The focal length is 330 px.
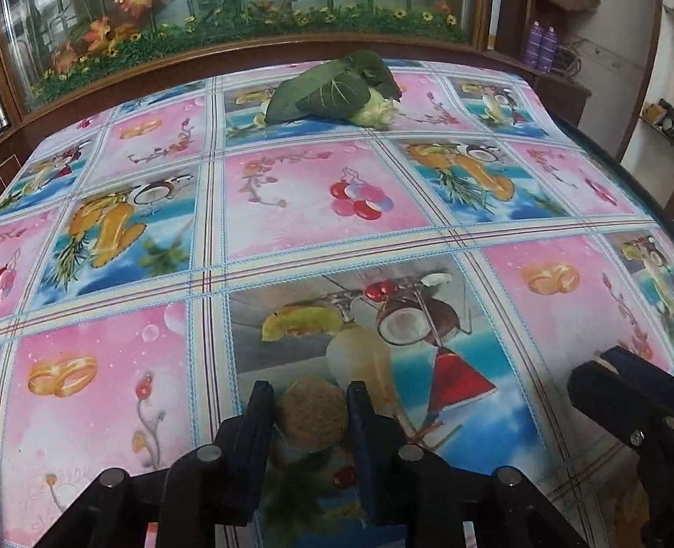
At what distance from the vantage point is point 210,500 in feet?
0.196

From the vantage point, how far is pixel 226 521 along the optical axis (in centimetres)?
5.9

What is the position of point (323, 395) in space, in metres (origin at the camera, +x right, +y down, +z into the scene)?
(-0.004, 0.043, 0.111)

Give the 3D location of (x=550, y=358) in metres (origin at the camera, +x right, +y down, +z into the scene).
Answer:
(0.110, 0.040, 0.139)

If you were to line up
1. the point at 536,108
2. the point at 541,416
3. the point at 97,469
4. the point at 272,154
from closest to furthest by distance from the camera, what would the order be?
the point at 97,469 < the point at 541,416 < the point at 272,154 < the point at 536,108

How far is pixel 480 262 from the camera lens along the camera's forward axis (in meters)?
0.180

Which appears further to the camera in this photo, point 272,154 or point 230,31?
point 230,31

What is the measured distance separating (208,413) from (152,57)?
118.9 cm

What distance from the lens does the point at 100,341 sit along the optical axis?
0.136 meters

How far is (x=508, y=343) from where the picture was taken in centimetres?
14.5

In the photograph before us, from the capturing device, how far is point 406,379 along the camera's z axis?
13.2cm

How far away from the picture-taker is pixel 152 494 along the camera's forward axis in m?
0.058

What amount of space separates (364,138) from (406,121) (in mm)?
70

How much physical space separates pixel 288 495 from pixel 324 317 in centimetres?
8.0

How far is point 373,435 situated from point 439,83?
430mm

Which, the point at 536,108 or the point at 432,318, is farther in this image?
the point at 536,108

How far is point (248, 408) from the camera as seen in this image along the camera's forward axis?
0.312 ft

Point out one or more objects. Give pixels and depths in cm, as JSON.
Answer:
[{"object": "round brown fruit", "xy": [310, 416], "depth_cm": 10.6}, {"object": "tablecloth", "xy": [291, 209], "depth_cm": 20.5}]
